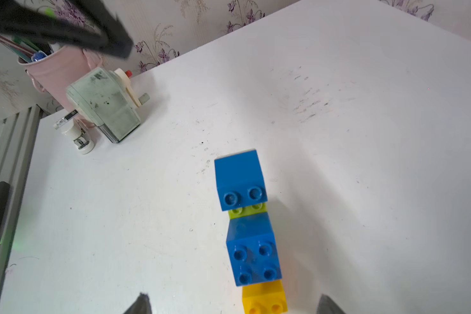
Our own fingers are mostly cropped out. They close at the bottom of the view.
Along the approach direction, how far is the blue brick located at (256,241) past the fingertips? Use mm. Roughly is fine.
47 millimetres forward.
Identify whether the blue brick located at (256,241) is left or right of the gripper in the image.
I'm going with right.
